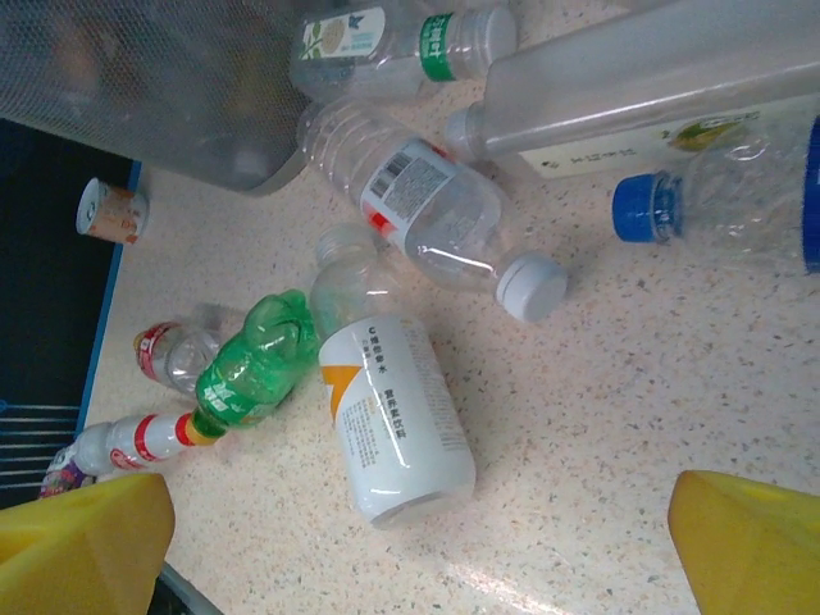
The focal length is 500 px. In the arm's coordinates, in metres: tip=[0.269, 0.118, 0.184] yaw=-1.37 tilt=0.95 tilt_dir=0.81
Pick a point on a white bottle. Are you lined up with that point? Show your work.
White bottle: pixel (408, 458)
Spot straight below the gripper: (663, 469)
Error right in the picture ≈ -0.097 m
Error up in the picture ≈ 0.006 m
Picture right, in the arm's axes = (cos(yaw), sin(yaw)) = (cos(-1.37), sin(-1.37)) = (0.199, -0.980)
Picture up, in the arm's axes = (-sin(yaw), cos(yaw)) = (0.980, 0.199)
Move = error right × picture right + error up × picture up = -0.097 × (0.199, -0.980) + 0.006 × (0.980, 0.199) = (-0.013, 0.096) m
New position = tip + move = (0.269, 0.118) + (-0.013, 0.096) = (0.256, 0.214) m
Length of the move = √((-0.013)² + 0.096²) = 0.097 m
Lined up (within 0.02 m)? 0.097 ≥ 0.02, so no
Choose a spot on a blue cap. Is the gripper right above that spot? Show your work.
Blue cap: pixel (633, 197)
Spot straight below the gripper: (663, 469)
Error right in the picture ≈ 0.013 m (measured parallel to the ground, though from here the point appears left of the landing spot)
Error up in the picture ≈ 0.113 m
Picture right, in the arm's axes = (cos(yaw), sin(yaw)) = (cos(-1.37), sin(-1.37)) = (0.199, -0.980)
Picture up, in the arm's axes = (-sin(yaw), cos(yaw)) = (0.980, 0.199)
Move = error right × picture right + error up × picture up = 0.013 × (0.199, -0.980) + 0.113 × (0.980, 0.199) = (0.113, 0.010) m
New position = tip + move = (0.269, 0.118) + (0.113, 0.010) = (0.382, 0.128) m
Length of the move = √(0.113² + 0.010²) = 0.113 m
Lined up (within 0.02 m)? 0.113 ≥ 0.02, so no
